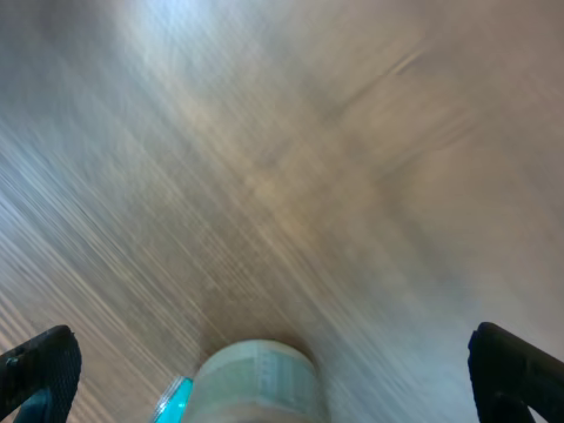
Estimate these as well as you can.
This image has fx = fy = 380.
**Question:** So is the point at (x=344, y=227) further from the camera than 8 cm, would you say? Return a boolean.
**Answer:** true

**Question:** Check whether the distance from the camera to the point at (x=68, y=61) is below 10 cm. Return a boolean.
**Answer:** false

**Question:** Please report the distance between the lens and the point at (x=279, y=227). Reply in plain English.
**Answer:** In camera coordinates, the point at (x=279, y=227) has a depth of 17.9 cm.

